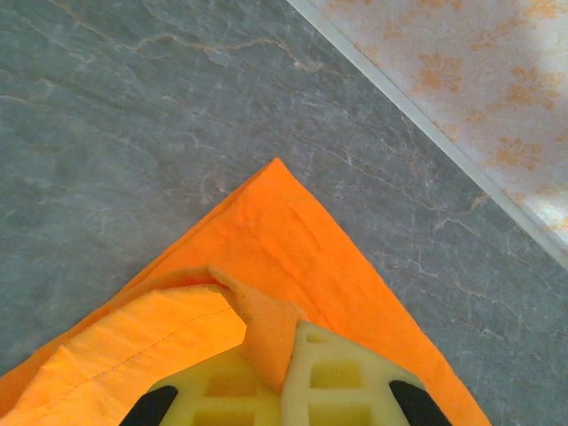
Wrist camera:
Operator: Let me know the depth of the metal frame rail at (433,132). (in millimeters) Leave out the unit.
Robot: 431
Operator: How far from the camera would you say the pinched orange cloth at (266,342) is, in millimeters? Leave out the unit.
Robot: 81
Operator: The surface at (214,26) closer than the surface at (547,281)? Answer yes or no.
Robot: Yes.
